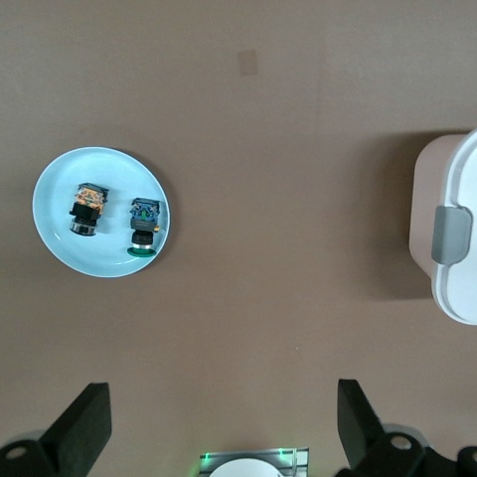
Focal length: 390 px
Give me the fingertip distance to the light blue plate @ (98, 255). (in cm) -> 44.7 cm
